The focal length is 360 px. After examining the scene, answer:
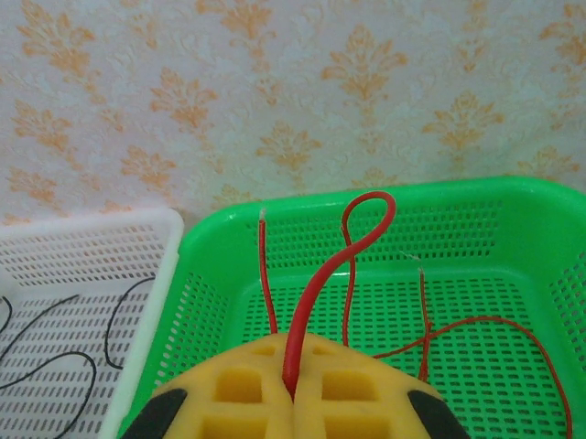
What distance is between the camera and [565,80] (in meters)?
0.248

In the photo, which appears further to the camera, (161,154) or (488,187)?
(161,154)

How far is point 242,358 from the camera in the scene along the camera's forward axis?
0.075m

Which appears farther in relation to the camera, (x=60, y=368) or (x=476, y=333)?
(x=60, y=368)

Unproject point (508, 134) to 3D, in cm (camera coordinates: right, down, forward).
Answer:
(17.0, -6.6, 28.5)

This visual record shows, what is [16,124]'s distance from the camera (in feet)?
1.048

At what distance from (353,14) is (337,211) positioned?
17.1 centimetres

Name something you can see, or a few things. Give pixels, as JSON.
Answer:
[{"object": "red cable", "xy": [309, 302]}]

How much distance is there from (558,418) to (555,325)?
74mm

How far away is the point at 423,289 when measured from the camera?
0.359 m

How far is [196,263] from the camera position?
0.355m

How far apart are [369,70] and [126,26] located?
0.172 m

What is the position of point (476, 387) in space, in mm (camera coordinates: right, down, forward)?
(151, 143, 297)

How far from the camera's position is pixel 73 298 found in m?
0.470

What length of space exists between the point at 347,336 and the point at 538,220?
19.9 cm

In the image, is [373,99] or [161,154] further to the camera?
[161,154]

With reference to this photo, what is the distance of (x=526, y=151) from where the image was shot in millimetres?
296

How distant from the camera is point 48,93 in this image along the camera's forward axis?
0.955 ft
